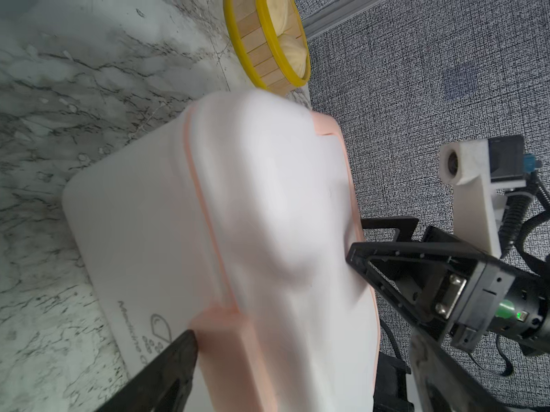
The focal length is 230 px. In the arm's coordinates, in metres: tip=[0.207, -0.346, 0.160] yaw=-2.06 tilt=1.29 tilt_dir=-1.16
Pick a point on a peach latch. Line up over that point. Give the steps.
Peach latch: pixel (222, 332)
Where the gripper would land: (147, 331)
Offset right in the image: about -0.019 m (measured in the arm's xy plane; from this camera angle, the point appears right of the landing spot)
Offset up in the image: about 0.004 m
Image right, in the arm's axes = (cos(yaw), sin(yaw)) = (cos(-2.06), sin(-2.06)) = (-0.470, -0.883)
Image up, in the arm's axes = (-sin(yaw), cos(yaw)) = (0.883, -0.470)
Move = offset right * image right + offset up * image up = -0.019 * (-0.470, -0.883) + 0.004 * (0.883, -0.470) = (0.012, 0.015) m
Goal = tip + move = (0.207, -0.346) + (0.012, 0.015) = (0.219, -0.331) m
Length of the move = sqrt(0.012^2 + 0.015^2) = 0.019 m
Already lined up (within 0.02 m)? 0.019 < 0.02, so yes
